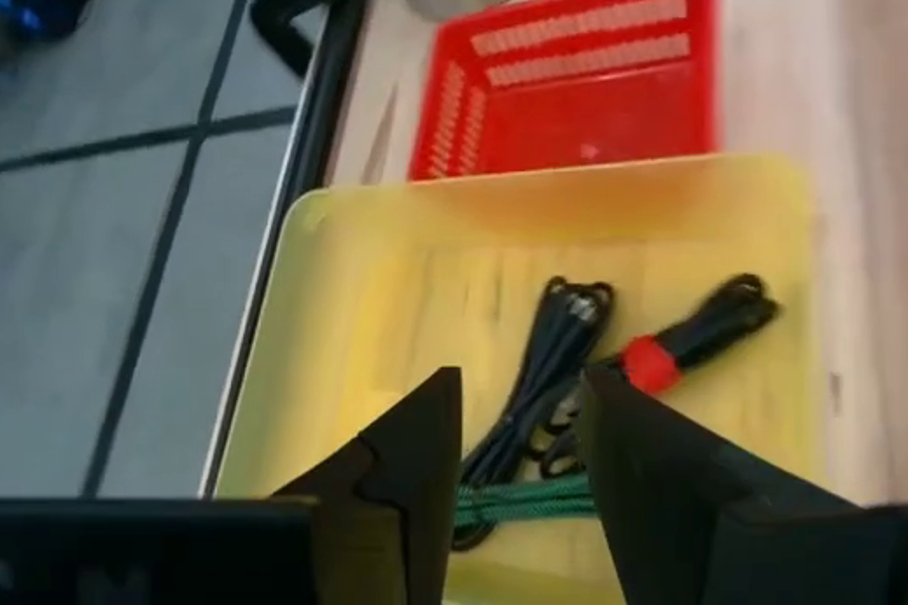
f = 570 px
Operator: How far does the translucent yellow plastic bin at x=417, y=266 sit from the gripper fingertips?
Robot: Around 244 mm
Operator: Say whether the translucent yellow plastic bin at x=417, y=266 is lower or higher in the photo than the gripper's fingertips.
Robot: Higher
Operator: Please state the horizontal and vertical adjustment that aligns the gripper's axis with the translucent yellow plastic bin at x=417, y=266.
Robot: 45 mm to the left, then 46 mm down
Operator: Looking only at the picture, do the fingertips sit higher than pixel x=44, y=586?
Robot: Yes
